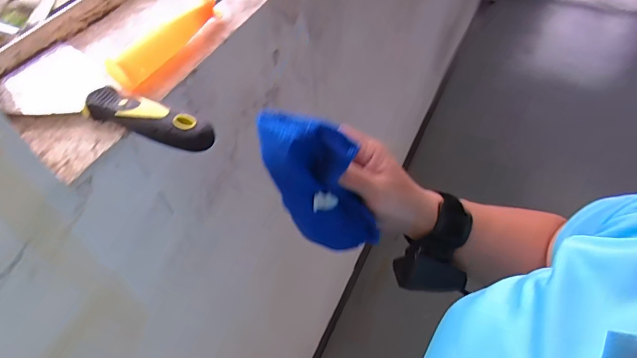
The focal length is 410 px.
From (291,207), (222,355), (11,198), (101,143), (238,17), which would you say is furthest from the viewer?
(222,355)

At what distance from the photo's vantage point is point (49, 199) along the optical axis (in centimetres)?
27.2

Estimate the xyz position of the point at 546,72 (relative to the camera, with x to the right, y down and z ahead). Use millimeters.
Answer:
(1175, -547, 2120)

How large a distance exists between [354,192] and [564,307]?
6.99 inches

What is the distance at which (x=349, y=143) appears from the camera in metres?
0.315

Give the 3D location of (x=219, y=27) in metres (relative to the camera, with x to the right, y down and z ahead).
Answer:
(-0.098, -0.150, 0.408)

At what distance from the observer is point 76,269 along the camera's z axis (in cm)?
31.3

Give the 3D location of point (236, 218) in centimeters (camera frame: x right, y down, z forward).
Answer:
(-10.1, 4.8, 50.7)

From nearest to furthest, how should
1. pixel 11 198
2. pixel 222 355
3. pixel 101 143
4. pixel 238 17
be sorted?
pixel 11 198 → pixel 101 143 → pixel 238 17 → pixel 222 355

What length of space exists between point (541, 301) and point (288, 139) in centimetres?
19.4

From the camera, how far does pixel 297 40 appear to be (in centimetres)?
52.0

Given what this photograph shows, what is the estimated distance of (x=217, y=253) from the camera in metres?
0.498

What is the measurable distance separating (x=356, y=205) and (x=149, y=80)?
0.212 m

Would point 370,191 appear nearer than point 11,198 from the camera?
No

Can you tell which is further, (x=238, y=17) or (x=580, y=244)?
(x=238, y=17)

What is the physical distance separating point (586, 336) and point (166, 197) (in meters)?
0.335

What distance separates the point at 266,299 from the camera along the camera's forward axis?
1.808ft

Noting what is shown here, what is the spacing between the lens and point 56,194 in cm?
27.6

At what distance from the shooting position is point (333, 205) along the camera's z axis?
14.19 inches

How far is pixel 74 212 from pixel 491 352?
0.970 feet

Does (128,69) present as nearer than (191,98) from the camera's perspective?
Yes

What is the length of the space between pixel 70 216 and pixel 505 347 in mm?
301

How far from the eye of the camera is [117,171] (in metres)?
0.323
